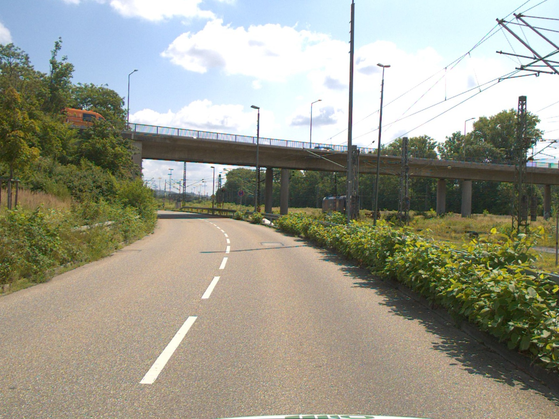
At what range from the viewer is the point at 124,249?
19679mm

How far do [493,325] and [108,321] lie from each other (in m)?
4.82

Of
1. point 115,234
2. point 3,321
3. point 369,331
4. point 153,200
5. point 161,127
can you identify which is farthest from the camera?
point 161,127

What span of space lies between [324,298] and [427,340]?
2973 millimetres

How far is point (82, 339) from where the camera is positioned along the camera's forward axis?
6463 mm

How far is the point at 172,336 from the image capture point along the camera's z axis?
6.73 m

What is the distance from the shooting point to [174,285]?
11.0 m

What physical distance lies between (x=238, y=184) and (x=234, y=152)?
908cm

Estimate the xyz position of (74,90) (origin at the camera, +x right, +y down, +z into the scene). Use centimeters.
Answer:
(-2402, -1325, 6698)

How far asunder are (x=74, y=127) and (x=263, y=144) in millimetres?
22546

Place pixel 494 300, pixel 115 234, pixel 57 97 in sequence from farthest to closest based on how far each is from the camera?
pixel 57 97
pixel 115 234
pixel 494 300

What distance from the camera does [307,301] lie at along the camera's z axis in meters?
9.01

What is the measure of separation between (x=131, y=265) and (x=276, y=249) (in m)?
6.38

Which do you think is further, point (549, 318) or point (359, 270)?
point (359, 270)

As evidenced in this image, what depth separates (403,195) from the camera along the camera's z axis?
5938cm

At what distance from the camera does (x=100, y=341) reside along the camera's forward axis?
6.38 m

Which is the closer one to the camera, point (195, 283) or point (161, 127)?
point (195, 283)

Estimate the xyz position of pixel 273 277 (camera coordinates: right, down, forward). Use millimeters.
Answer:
(-139, 1381, 12099)

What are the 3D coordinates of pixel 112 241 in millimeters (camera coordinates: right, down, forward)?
(-5413, 997, 18503)

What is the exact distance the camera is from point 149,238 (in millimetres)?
25721

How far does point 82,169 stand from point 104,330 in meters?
40.9

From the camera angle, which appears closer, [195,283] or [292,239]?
[195,283]

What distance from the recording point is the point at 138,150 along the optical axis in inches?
2246
